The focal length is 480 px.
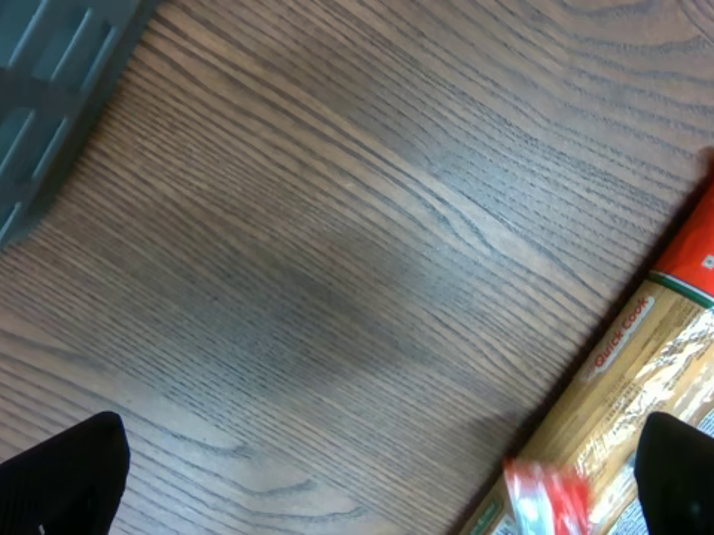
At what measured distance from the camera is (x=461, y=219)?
230 mm

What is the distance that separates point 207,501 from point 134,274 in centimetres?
12.4

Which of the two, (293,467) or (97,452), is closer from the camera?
(97,452)

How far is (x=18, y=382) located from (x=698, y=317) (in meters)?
0.321

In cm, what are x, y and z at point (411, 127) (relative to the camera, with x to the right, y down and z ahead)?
(2.5, -6.5, 22.3)

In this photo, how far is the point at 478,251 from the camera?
0.233 m

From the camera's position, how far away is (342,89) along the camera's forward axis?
8.68 inches

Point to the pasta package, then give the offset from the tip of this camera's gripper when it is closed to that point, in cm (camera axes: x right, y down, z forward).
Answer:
(702, 342), offset (14.9, -0.1, 10.9)

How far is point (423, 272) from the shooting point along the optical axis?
0.769 ft

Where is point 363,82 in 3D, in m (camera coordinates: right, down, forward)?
(0.003, -0.084, 0.220)

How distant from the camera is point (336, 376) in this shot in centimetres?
24.3

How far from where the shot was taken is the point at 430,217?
0.755 ft

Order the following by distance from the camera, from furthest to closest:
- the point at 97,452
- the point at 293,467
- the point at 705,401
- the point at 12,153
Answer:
the point at 293,467, the point at 705,401, the point at 12,153, the point at 97,452

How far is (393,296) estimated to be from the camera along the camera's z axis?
236 millimetres

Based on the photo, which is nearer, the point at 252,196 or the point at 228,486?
the point at 252,196

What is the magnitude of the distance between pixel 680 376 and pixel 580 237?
7.6cm

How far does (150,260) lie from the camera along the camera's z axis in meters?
0.233

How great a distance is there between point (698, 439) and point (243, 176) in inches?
7.81

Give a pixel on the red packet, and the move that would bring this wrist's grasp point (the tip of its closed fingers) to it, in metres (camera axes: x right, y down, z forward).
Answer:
[539,491], offset (0.084, 0.073, 0.130)
